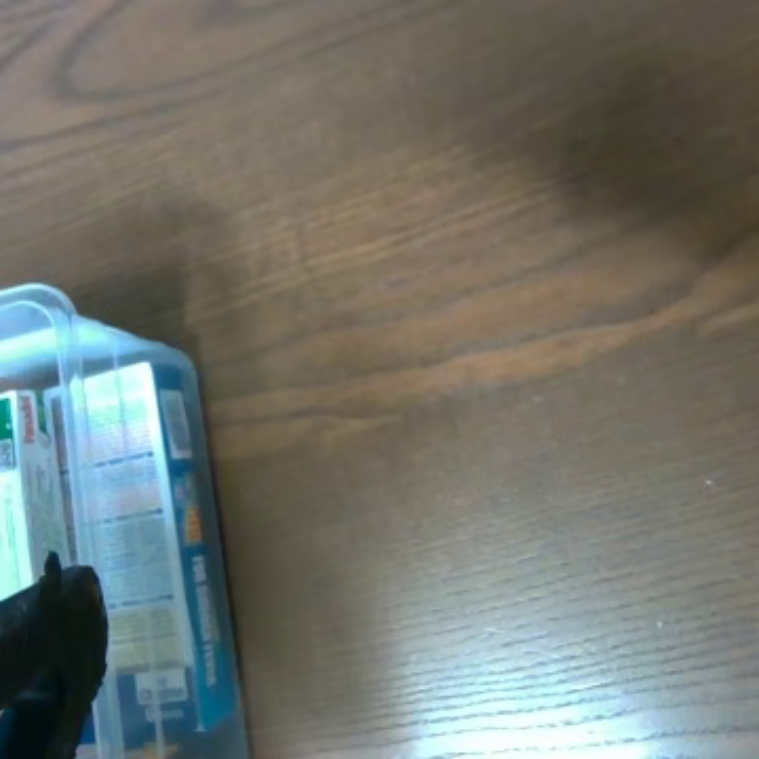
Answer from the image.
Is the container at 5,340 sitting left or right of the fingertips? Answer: left
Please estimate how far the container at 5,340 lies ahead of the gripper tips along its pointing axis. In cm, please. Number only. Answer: 20.4
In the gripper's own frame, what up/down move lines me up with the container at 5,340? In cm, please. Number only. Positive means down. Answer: 3.8
